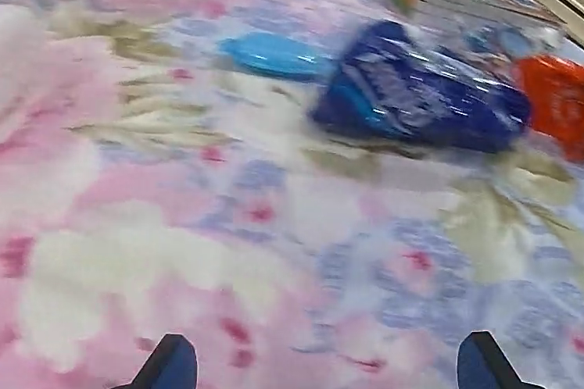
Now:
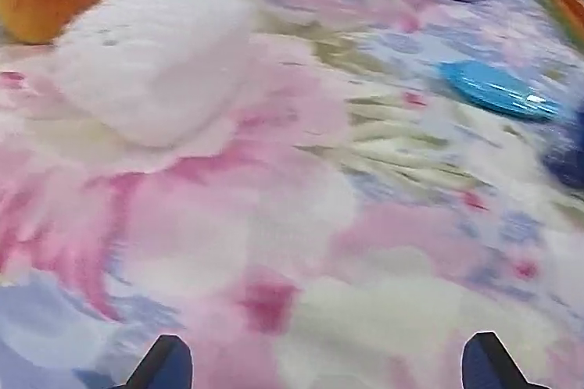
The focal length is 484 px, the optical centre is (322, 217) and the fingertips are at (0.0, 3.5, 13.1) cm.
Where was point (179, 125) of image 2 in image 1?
out of view
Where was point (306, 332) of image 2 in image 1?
[41, 274]
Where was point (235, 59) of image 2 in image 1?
[15, 64]
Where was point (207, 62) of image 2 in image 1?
out of view
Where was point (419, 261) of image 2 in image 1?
[148, 211]
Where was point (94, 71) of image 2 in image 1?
out of view
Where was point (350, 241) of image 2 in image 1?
[87, 199]
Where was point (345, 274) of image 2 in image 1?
[79, 226]
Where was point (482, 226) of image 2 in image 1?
[216, 177]
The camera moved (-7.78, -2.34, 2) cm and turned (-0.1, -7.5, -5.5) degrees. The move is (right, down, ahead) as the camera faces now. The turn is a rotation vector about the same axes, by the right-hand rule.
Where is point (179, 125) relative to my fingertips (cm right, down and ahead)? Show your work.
Same point in image 1: out of view, so can't triangulate
Depth ≈ 17.9 cm
Right of the camera ≈ -5.5 cm
Down from the camera ≈ -3.6 cm
From the fingertips = (right, down, depth) - fingertips = (-5.5, -3.6, 17.9) - (0.0, 3.5, 13.1) = (-5.5, -7.1, 4.8) cm
Between the fingers? no
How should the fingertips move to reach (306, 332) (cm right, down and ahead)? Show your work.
Same point in image 1: (41, 274)
Lens distortion: too large to triangulate
Depth ≈ 14.6 cm
Right of the camera = (x - centre x) · depth / focal length = (306 - 322) · 14.6 / 484 = -0.5 cm
Down from the camera = (y - centre y) · depth / focal length = (332 - 217) · 14.6 / 484 = 3.5 cm
From the fingertips = (right, down, depth) - fingertips = (-0.5, 3.5, 14.6) - (0.0, 3.5, 13.1) = (-0.5, 0.0, 1.5) cm
Between the fingers? maybe
